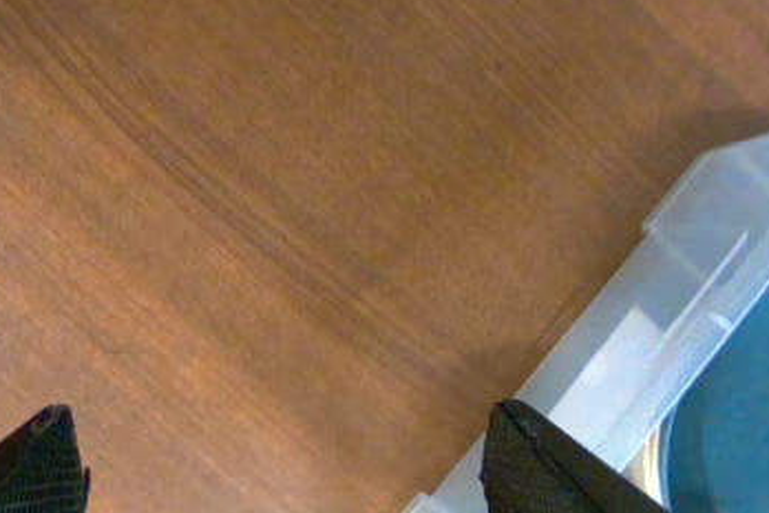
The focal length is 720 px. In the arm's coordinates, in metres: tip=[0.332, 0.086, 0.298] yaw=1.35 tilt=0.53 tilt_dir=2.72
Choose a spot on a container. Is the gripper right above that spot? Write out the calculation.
Container: at (748, 220)
Where the gripper would land: (223, 284)
Offset right in the image: about 0.241 m
Offset up in the image: about 0.038 m
Image right, in the arm's axes = (cos(yaw), sin(yaw)) = (cos(1.35), sin(1.35)) = (0.219, 0.976)
Image up, in the arm's axes = (-sin(yaw), cos(yaw)) = (-0.976, 0.219)
Move = offset right * image right + offset up * image up = 0.241 * (0.219, 0.976) + 0.038 * (-0.976, 0.219) = (0.016, 0.244) m
New position = tip + move = (0.332, 0.086) + (0.016, 0.244) = (0.348, 0.330) m
Distance to move = sqrt(0.016^2 + 0.244^2) = 0.245 m
Lined up (within 0.02 m)? 0.245 >= 0.02, so no
